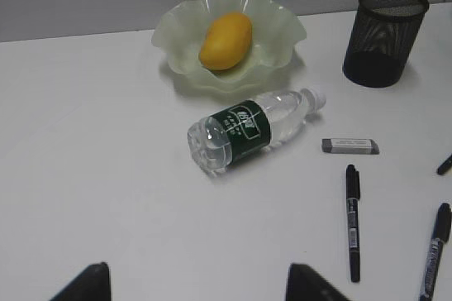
- will need to grip the bottle near <268, 119>, how wide is it
Reply in plain English.
- Somewhere near 54mm.
- Which lies at the greater depth: the bottle near <268, 119> or the yellow mango near <229, 36>? Reply in plain English.
- The yellow mango, I'd say.
- Measure the bottle near <268, 119> for me, longest side. Reply in plain English.
- Estimated 183mm.
- Can you estimate how far the bottle near <268, 119> is from the yellow mango near <229, 36>? Reply in plain English.
- About 176mm apart.
